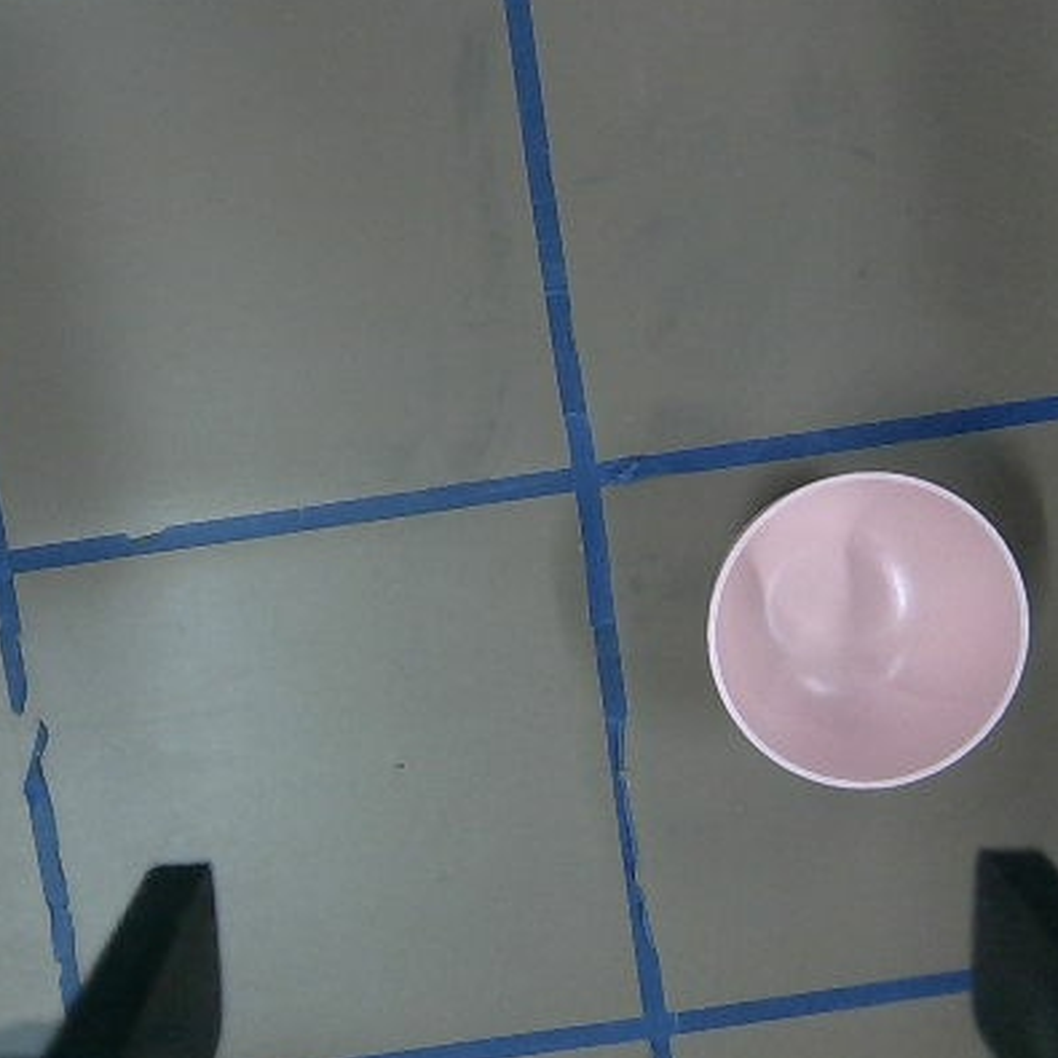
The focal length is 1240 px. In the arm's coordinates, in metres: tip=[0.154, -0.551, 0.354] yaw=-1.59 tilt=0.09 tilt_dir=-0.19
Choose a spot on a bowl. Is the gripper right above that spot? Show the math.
Bowl: pixel (866, 630)
Where the gripper would land: (520, 565)
Error right in the image ≈ 0.143 m
Error up in the image ≈ -0.030 m
Image right, in the arm's axes = (cos(yaw), sin(yaw)) = (cos(-1.59), sin(-1.59)) = (-0.019, -1.000)
Image up, in the arm's axes = (-sin(yaw), cos(yaw)) = (1.000, -0.019)
Move = error right · image right + error up · image up = 0.143 · (-0.019, -1.000) + (-0.030) · (1.000, -0.019) = (-0.033, -0.142) m
New position = tip + move = (0.154, -0.551) + (-0.033, -0.142) = (0.121, -0.693) m
Length of the move = √((-0.033)² + (-0.142)²) = 0.146 m
Lined up (within 0.02 m)? 0.146 ≥ 0.02, so no
